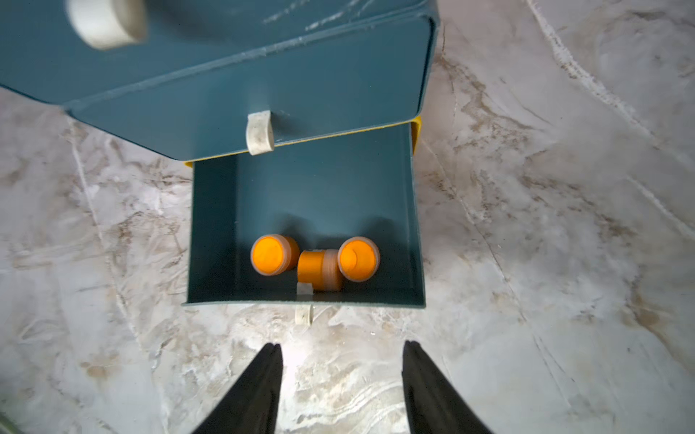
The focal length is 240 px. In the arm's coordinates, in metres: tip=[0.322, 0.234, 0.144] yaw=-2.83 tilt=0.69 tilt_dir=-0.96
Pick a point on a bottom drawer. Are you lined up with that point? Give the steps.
Bottom drawer: at (322, 192)
Going straight down, the gripper lands at: (377, 304)
Error right in the image ≈ -0.053 m
Error up in the image ≈ 0.100 m
Image right, in the arm's axes = (cos(yaw), sin(yaw)) = (cos(-2.83), sin(-2.83)) = (-0.952, -0.307)
Image up, in the arm's axes = (-sin(yaw), cos(yaw)) = (0.307, -0.952)
Move = error right × image right + error up × image up = -0.053 × (-0.952, -0.307) + 0.100 × (0.307, -0.952) = (0.081, -0.079) m
Goal = tip + move = (0.322, 0.234) + (0.081, -0.079) = (0.403, 0.155) m
Distance to move = √(0.081² + (-0.079)²) = 0.113 m
Lined up (within 0.02 m)? 0.113 ≥ 0.02, so no
